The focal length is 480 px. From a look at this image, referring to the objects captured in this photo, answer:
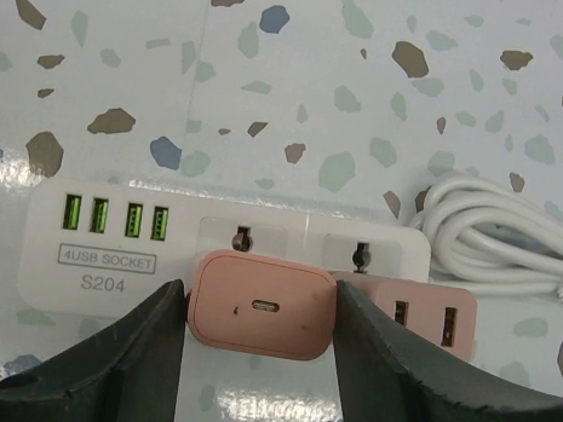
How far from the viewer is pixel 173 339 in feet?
0.401

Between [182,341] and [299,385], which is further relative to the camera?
[299,385]

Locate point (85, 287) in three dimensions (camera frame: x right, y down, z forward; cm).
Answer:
(-7.0, 2.7, 16.6)

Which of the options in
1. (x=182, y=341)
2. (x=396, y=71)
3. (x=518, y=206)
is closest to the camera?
(x=182, y=341)

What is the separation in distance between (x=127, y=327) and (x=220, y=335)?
0.037 m

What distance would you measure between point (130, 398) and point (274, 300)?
0.062 m

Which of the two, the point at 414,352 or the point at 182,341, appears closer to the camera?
the point at 414,352

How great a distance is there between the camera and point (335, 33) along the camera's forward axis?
9.17 inches

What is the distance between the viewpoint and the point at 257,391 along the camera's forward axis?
20.7cm

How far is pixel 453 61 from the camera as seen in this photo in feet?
0.814

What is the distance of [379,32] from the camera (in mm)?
239

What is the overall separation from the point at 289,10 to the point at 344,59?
34mm

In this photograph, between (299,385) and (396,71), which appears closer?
(299,385)

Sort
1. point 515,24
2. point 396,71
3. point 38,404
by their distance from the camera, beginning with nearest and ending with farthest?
point 38,404, point 396,71, point 515,24

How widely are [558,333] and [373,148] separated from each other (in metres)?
0.139

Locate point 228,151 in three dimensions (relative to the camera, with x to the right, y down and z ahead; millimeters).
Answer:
(-24, -26, 214)

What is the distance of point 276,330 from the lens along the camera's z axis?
13.7 cm

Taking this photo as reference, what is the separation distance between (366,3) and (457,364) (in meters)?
0.201

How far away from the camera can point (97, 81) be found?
0.664ft

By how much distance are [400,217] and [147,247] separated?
0.403ft

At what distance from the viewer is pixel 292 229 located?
0.611ft

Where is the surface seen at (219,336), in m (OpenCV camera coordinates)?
(-0.018, 0.036, 0.134)

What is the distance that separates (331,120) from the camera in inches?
8.98
